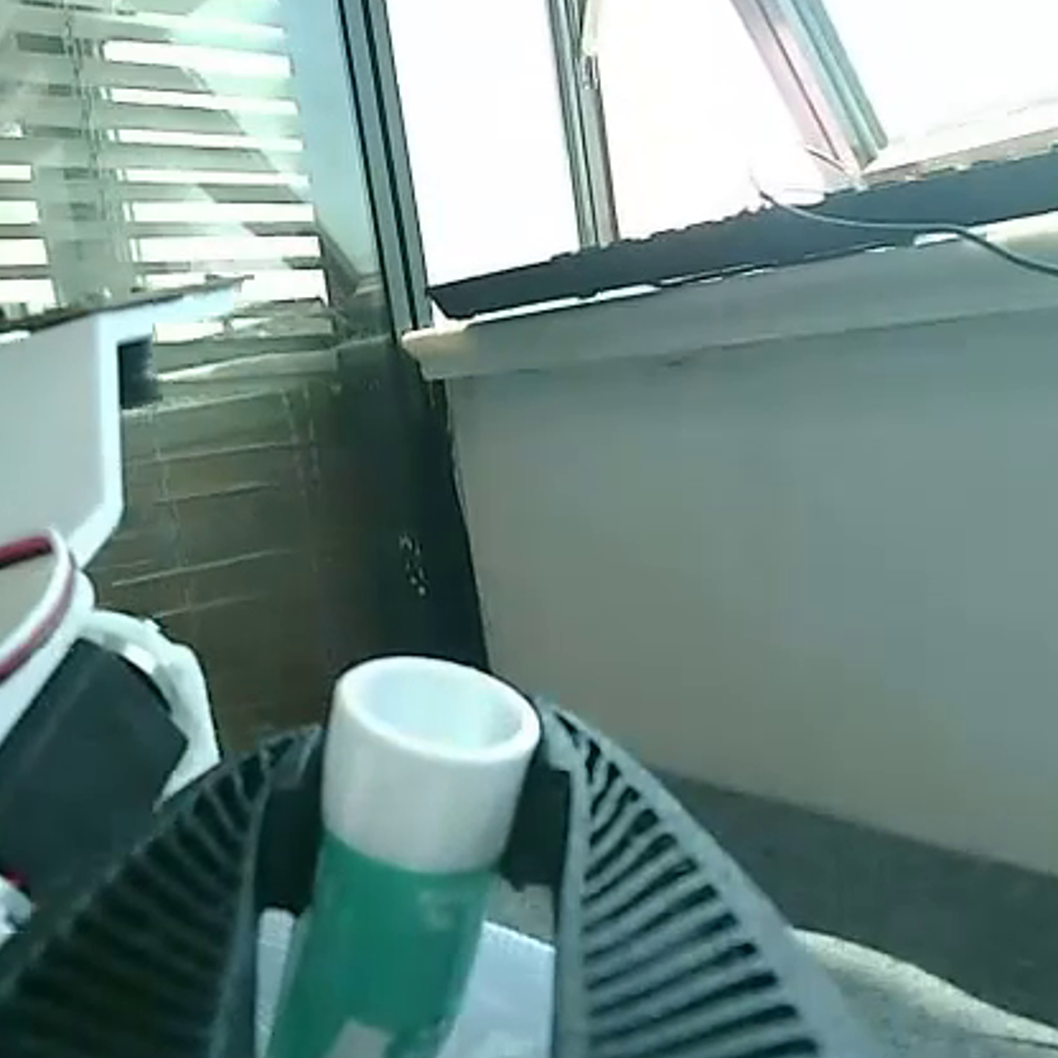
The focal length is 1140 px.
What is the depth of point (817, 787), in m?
0.57
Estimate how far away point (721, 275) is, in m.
0.51
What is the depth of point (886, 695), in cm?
52.8
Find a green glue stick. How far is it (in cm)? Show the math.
Position in the image: (349, 972)
Opposite edges: (313, 890), (482, 924)
Span in the image = √((482 − 313)² + (924 − 890)²) = 172 px
True span ≈ 1.8 cm
Depth = focal length × true span / span in the image = 1140 × 1.8 / 172 = 11.9 cm
